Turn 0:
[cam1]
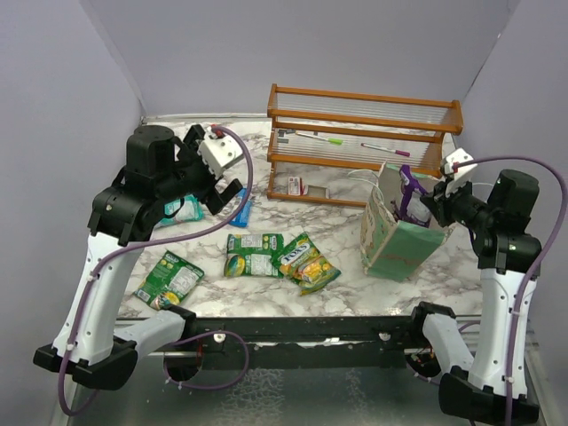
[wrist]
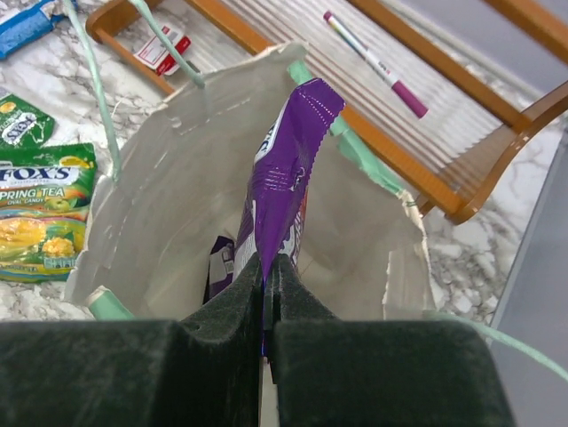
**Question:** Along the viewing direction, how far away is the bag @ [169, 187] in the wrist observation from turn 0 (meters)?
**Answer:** 0.261

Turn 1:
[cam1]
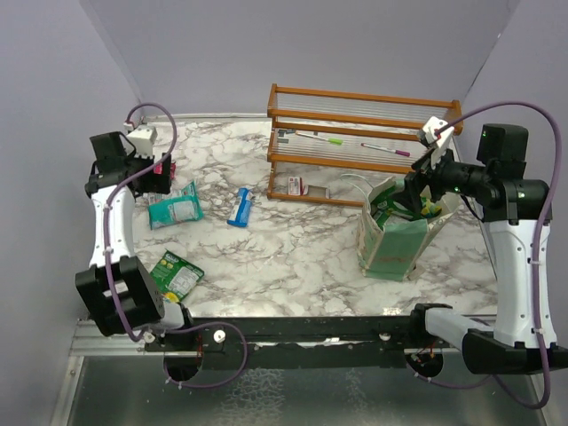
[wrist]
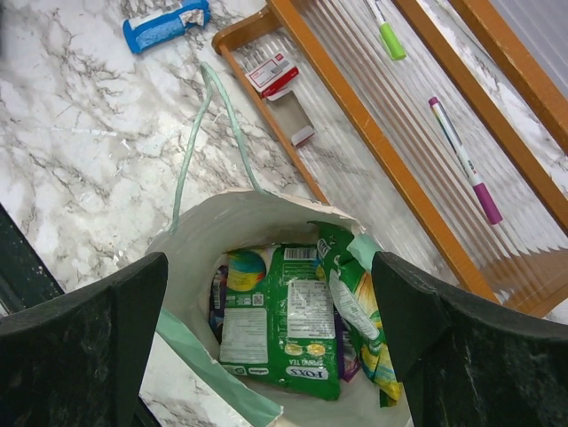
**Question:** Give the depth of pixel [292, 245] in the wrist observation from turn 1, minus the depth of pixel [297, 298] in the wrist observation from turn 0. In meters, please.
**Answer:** 0.301

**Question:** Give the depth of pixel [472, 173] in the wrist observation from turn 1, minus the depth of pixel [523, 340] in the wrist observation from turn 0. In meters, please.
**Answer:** -0.099

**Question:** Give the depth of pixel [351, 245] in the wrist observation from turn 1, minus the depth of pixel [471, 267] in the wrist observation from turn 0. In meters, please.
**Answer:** -0.232

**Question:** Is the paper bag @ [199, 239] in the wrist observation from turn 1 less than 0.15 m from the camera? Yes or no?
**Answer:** no

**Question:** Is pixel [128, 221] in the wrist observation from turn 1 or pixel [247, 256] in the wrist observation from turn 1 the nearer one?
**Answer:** pixel [247, 256] in the wrist observation from turn 1

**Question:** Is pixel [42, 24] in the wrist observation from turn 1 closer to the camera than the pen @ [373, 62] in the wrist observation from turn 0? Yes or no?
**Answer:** no

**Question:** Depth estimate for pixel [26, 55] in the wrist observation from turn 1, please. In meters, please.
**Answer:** 0.503

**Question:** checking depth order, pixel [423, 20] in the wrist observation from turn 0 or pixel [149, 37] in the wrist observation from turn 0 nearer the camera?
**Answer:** pixel [149, 37] in the wrist observation from turn 0

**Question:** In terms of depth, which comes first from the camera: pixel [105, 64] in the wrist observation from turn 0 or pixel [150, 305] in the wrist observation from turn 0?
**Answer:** pixel [150, 305] in the wrist observation from turn 0

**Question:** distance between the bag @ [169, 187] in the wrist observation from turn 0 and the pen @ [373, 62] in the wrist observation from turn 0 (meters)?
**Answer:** 0.223

